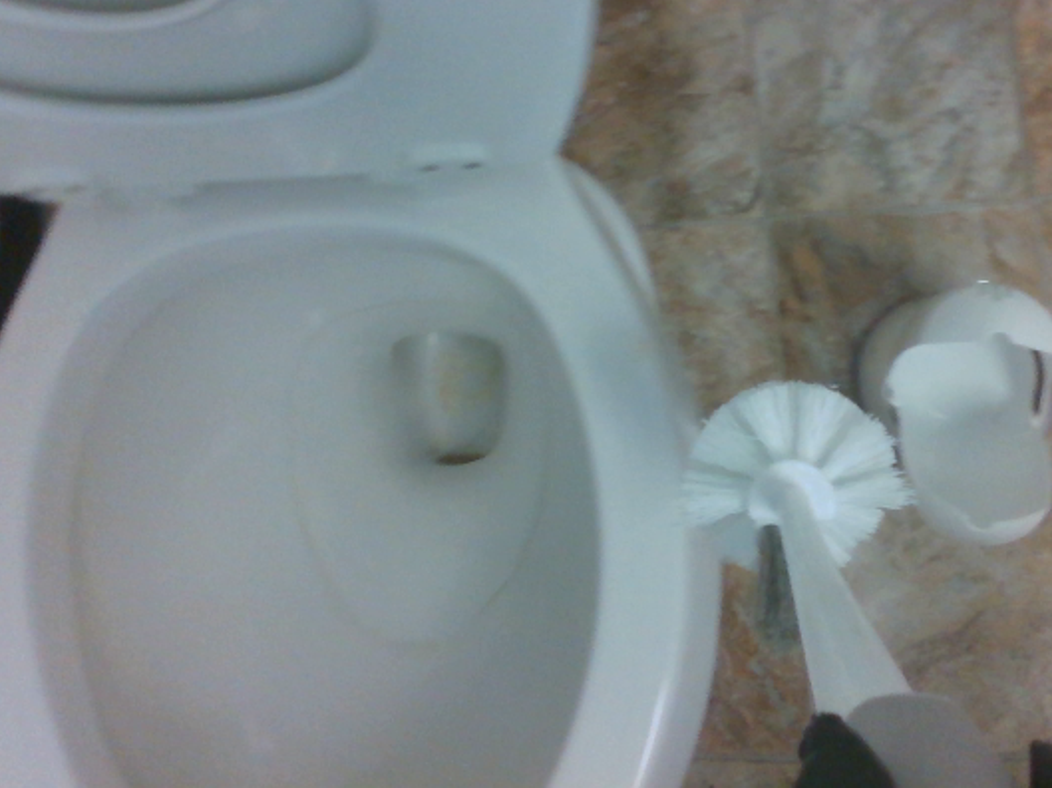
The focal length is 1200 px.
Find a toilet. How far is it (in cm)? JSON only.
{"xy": [341, 414], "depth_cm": 76.3}
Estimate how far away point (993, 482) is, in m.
0.750
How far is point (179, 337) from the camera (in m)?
0.661
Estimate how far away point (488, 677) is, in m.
0.673
